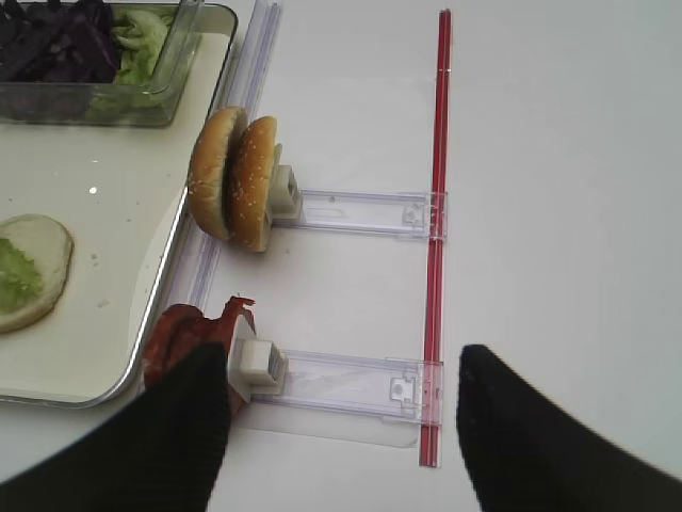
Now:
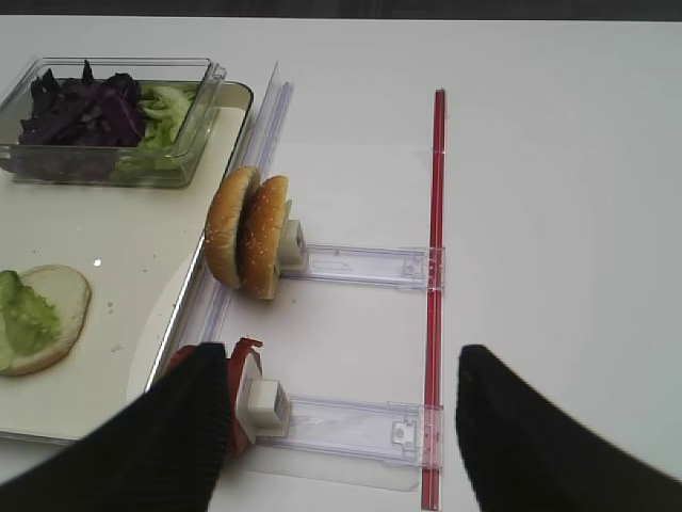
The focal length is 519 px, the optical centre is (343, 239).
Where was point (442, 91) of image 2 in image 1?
[448, 11]
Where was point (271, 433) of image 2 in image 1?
[266, 391]
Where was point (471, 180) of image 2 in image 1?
[478, 116]
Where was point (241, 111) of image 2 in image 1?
[225, 37]
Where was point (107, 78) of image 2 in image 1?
[75, 1]
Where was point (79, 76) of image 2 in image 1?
[44, 0]
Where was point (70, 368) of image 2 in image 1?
[56, 324]
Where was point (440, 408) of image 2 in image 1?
[440, 363]
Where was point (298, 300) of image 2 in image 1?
[292, 250]
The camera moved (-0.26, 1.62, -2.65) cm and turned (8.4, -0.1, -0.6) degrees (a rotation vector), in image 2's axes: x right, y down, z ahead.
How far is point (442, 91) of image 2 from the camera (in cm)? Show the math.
Same point in image 1: (448, 11)
Lens distortion: small
With the camera's turn undone = (448, 11) rotated by (-8.4, 0.1, 0.6) degrees = (445, 98)
Parallax in y = 98 - 91 = 7 px, too small to triangulate
Depth ≈ 54.2 cm
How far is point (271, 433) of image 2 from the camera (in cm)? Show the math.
Same point in image 1: (266, 391)
Lens distortion: small
With the camera's turn undone = (266, 391) rotated by (-8.4, 0.1, 0.6) degrees = (261, 477)
Parallax in y = 477 - 433 = 44 px
Pixels from centre = 477 - 239 = 238 px
Depth = (focal length * move down - pixels from centre * move ahead) / parallax = (519 * 1.62 - 238 * (-2.65)) / 44 = (840.78 - (-630.7)) / 44 = 1471.48 / 44 = 33.4 cm
